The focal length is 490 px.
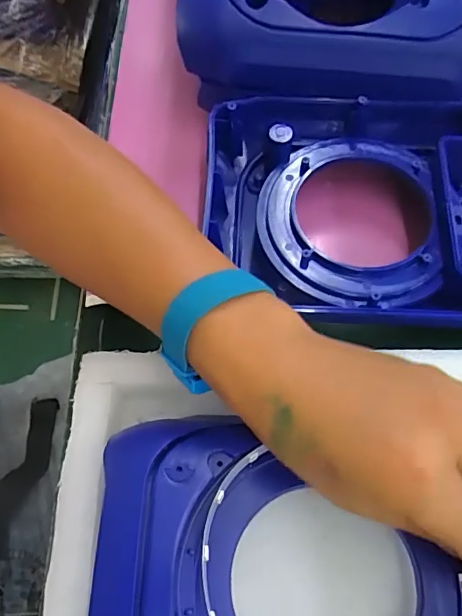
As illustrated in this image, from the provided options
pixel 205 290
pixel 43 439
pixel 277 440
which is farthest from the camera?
pixel 43 439

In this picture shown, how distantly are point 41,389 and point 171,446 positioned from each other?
243 mm

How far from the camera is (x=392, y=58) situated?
1.200ft

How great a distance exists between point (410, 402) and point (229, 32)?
0.298 metres

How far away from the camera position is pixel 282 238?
1.136 feet

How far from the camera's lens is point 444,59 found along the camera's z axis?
36.7 cm

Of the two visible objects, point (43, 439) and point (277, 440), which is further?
point (43, 439)

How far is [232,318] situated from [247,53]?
22.8cm

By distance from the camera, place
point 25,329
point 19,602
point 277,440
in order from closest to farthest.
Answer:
point 277,440, point 19,602, point 25,329

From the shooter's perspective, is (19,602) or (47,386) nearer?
(19,602)

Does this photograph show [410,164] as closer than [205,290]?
No

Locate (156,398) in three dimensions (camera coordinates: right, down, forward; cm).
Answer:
(-4.7, 5.7, 30.4)

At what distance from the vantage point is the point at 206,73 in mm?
384

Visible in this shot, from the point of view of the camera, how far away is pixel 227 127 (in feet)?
1.268

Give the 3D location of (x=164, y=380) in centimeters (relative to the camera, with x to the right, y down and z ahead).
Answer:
(-3.9, 4.4, 28.8)

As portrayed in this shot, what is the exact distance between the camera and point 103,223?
0.884 ft

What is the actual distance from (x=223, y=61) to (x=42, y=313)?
979 millimetres

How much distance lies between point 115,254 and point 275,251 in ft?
0.394

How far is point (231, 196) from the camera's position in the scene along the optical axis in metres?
0.406

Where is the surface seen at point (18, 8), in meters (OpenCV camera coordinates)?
(-0.302, -0.422, 0.756)

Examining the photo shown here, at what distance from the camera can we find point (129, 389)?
29.8cm

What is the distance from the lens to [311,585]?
0.849 ft

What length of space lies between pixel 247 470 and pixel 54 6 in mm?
779
